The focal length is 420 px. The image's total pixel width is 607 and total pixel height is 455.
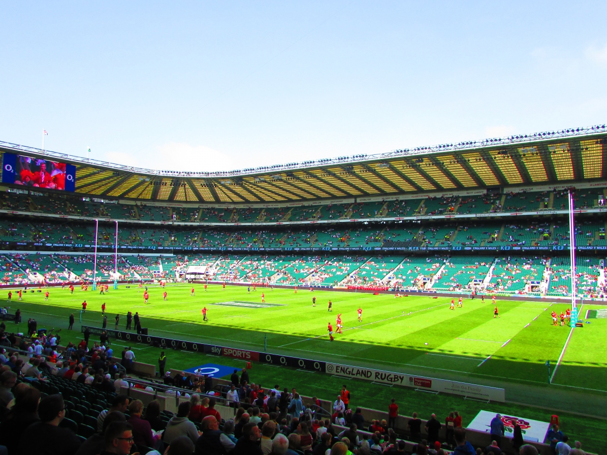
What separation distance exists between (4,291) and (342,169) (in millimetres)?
50647

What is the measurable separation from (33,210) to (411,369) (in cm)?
7879

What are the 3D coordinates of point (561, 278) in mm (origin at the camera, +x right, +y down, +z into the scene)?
(34378, 6744, 55151)

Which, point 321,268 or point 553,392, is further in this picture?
point 321,268

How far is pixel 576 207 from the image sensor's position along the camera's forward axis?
60813 mm

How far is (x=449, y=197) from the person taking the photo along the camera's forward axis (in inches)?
2963

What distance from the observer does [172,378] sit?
17598 millimetres

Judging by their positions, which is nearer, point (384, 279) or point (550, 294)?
point (550, 294)

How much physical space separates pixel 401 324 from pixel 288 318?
984cm

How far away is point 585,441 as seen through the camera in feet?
44.8

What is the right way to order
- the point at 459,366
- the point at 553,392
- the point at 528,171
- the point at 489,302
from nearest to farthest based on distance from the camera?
the point at 553,392, the point at 459,366, the point at 489,302, the point at 528,171

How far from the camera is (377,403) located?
16.8m

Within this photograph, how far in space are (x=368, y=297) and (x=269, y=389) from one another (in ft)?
131

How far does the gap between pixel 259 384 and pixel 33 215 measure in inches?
2999

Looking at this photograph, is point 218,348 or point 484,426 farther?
point 218,348

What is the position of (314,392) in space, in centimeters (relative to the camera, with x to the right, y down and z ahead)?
(47, 710, 1796)

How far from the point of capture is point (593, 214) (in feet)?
200

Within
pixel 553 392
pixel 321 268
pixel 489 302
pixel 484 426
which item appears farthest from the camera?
pixel 321 268

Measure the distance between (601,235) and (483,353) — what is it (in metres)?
47.2

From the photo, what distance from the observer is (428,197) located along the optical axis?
256 ft

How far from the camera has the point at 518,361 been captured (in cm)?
2312

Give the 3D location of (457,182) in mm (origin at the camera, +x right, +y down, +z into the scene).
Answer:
(25697, -7579, 69156)

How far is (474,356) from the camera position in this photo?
24.2 meters
